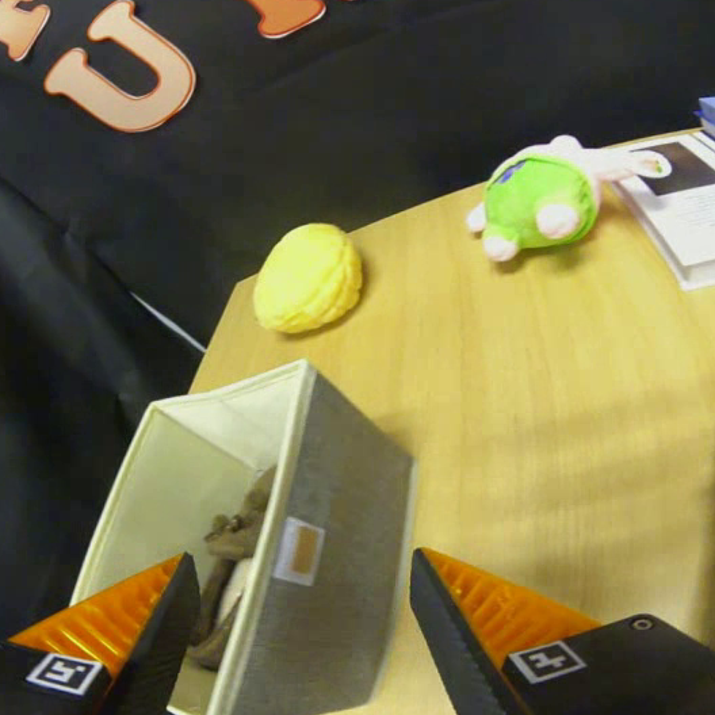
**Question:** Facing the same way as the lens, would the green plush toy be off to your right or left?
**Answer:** Right

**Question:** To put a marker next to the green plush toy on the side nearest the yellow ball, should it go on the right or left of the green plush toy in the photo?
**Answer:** Left

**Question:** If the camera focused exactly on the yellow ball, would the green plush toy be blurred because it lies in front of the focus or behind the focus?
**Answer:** In front of the focus

